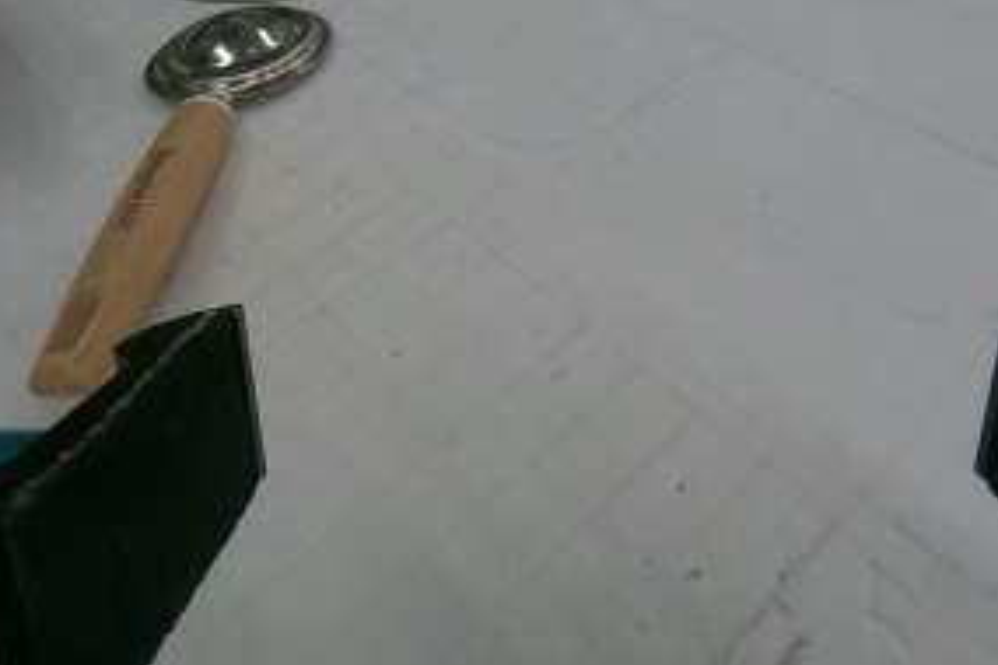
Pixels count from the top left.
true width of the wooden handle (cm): 2
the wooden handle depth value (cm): 19
